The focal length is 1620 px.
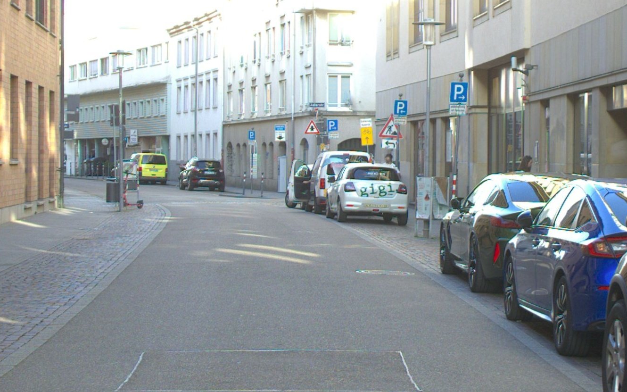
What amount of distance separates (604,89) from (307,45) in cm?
4536

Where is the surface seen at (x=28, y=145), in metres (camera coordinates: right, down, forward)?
(-7.02, -1.24, 39.78)

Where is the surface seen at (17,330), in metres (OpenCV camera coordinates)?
(-2.66, 1.20, 14.52)

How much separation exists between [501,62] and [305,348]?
27.9 meters

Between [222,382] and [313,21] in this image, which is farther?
[313,21]

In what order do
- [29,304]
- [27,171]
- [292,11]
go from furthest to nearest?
[292,11] > [27,171] > [29,304]

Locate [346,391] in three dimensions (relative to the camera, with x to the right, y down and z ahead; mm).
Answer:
(212, 1266, 10562)

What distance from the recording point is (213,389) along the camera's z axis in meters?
10.7

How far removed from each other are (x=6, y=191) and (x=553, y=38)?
12154mm

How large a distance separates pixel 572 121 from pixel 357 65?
3895cm

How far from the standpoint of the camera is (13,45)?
36404 mm

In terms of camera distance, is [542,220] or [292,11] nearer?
[542,220]

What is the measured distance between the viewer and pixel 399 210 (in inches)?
1568

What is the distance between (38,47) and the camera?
40837 mm

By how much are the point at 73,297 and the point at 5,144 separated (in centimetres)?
1793

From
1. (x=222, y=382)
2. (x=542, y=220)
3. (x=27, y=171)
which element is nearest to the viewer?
(x=222, y=382)

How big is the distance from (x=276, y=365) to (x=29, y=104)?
28999 millimetres

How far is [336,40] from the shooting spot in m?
69.2

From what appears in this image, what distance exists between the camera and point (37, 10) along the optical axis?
40.4 metres

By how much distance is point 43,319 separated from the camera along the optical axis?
50.8 ft

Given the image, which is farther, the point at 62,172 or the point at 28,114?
the point at 62,172

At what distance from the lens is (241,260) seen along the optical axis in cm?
2285

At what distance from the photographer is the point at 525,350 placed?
13.1m
